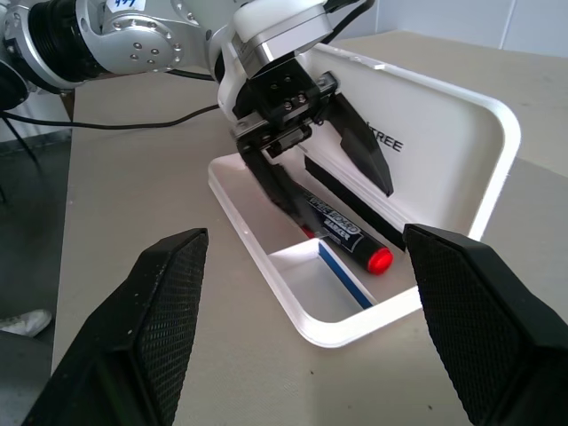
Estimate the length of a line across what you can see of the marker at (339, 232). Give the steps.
True size ≈ 1.9 cm
Endpoints: (333, 241), (348, 220)
Apparent size = sqrt((348 - 333)^2 + (241 - 220)^2) = 26 px
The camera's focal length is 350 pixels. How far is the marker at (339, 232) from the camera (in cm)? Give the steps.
Distance = focal length * true size / apparent size = 350 * 1.9 / 26 = 25.6 cm
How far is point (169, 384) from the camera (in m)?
0.069
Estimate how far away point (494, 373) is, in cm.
6.2
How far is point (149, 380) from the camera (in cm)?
6.1
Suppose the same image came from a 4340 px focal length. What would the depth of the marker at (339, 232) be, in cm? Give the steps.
Distance = focal length * true size / apparent size = 4340 * 1.9 / 26 = 317.2 cm
